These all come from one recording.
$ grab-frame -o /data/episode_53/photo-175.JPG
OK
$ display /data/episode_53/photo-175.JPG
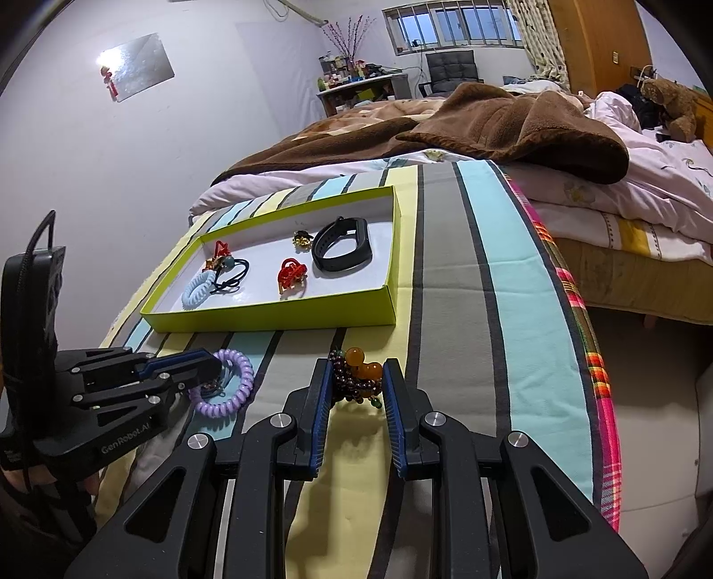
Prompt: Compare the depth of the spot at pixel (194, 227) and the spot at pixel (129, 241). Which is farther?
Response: spot at pixel (129, 241)

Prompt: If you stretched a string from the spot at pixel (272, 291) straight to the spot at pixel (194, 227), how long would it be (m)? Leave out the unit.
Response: 0.383

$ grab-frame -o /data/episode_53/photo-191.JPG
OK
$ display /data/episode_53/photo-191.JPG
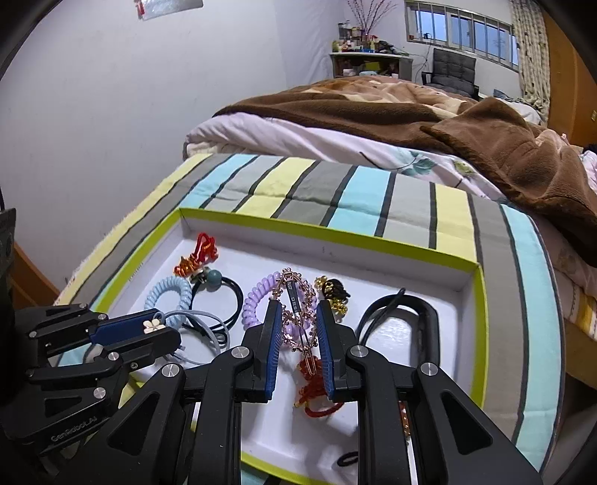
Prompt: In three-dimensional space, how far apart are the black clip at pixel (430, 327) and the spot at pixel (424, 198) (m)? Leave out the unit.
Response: 0.159

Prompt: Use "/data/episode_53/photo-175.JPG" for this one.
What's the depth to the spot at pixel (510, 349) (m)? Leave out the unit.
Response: 0.139

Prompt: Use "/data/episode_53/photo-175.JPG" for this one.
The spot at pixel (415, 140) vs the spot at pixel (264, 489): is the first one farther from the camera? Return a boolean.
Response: true

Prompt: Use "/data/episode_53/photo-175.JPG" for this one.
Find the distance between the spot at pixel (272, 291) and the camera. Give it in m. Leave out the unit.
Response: 0.244

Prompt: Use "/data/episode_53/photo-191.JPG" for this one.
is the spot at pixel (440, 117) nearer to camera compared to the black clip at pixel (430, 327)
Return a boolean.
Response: false

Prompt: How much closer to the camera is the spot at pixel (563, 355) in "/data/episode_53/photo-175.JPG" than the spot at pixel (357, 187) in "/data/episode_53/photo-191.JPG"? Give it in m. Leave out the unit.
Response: 0.124

